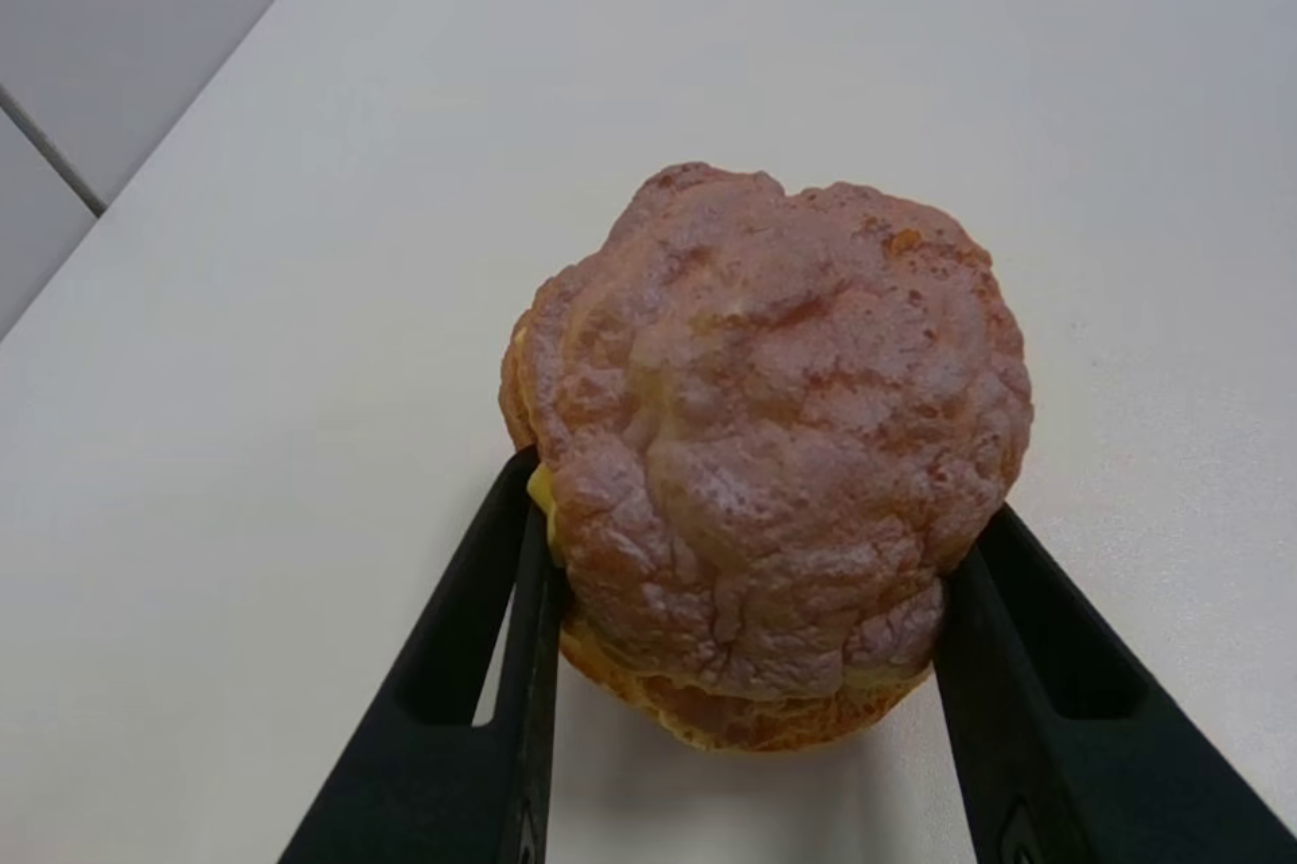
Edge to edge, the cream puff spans 2.6 inches.
